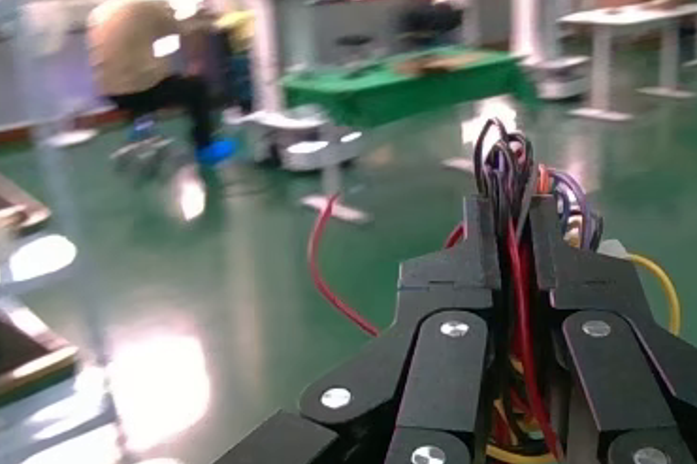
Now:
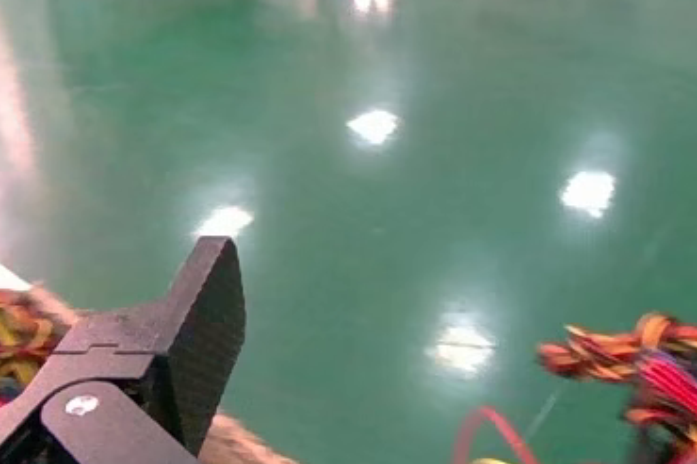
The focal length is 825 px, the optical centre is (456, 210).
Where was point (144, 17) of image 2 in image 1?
[380, 257]
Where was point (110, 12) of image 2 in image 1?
[348, 251]
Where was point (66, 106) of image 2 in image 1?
[309, 344]
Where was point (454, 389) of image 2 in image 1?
out of view
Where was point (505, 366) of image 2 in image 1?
out of view
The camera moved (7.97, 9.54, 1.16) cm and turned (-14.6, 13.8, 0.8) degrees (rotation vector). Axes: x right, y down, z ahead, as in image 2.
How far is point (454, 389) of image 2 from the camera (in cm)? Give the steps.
Same point in image 1: out of view, so can't triangulate
Depth: about 166.3 cm
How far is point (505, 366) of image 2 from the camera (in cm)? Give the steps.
Same point in image 1: out of view, so can't triangulate
Depth: about 172.1 cm
